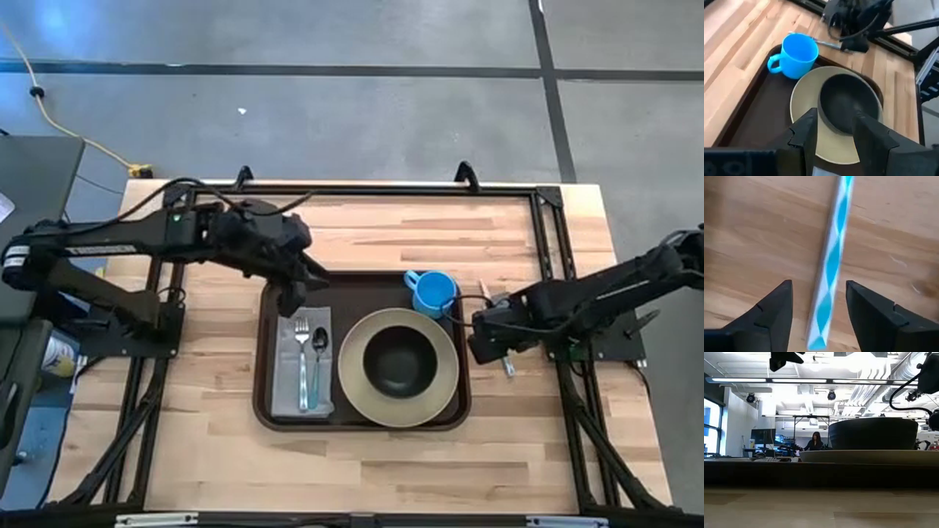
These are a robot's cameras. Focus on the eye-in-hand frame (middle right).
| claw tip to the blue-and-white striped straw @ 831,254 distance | 1.1 in |
